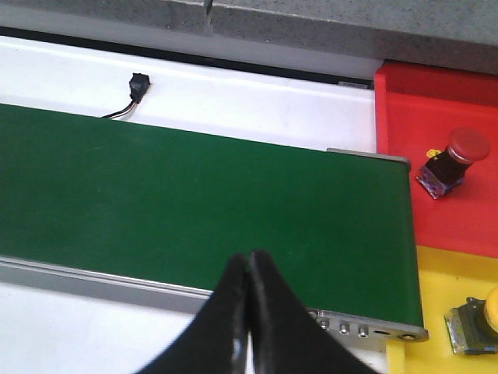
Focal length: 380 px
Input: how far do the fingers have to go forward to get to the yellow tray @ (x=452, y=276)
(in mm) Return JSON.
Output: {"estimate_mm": 209}
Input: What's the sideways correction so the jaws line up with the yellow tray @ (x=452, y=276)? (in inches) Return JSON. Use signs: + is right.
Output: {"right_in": 7.6}
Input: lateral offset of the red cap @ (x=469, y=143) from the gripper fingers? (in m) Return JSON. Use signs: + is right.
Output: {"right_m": 0.207}
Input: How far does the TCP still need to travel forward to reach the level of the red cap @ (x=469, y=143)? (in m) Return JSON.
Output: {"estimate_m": 0.246}
